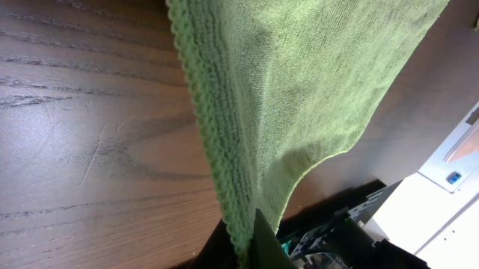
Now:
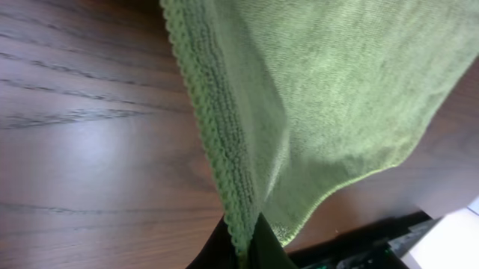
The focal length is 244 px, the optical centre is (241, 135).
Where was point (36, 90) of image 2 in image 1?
out of view
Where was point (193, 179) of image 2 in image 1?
[136, 168]
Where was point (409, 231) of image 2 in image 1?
[367, 199]
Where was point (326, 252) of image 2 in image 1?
[291, 227]
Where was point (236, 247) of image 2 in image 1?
on the gripper
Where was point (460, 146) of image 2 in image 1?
[407, 117]
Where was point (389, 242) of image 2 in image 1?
[349, 211]
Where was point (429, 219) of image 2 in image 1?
[384, 186]
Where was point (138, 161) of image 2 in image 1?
[66, 153]
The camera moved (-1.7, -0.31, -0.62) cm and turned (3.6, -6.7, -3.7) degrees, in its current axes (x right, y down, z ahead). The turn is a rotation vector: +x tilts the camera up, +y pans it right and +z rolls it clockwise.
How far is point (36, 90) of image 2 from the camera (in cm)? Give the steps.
Same point in image 1: out of view, so can't triangulate
Depth: about 9.8 cm
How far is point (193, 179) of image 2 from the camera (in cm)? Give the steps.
Same point in image 1: (136, 168)
Lens distortion: small
Without the rotation = (136, 168) rotated by (-3.6, 6.7, 3.7) degrees = (165, 176)
Shift in x = 165 - 193 = -28 px
Pixels from centre = 165 - 241 = -76 px
Depth = (focal length * move right - pixels from centre * move ahead) / shift = (244 * (-1.7) - (-76) * (-0.62)) / (-28) = (-414.8 - 47.12) / (-28) = -461.92 / (-28) = 16.5 cm
